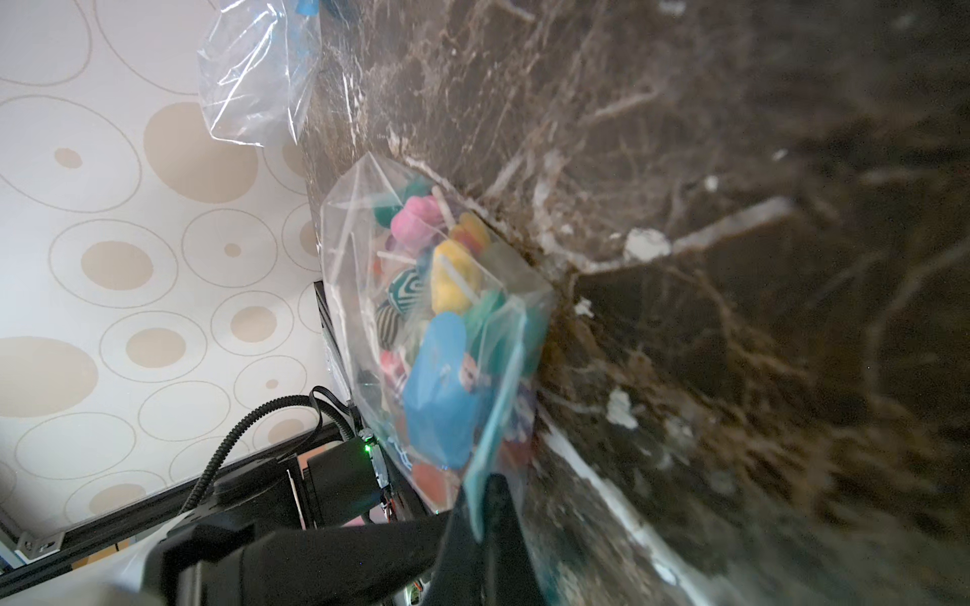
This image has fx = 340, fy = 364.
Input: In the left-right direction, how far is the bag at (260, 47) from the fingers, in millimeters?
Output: 136 millimeters left
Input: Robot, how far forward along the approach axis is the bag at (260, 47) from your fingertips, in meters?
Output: 0.183 meters
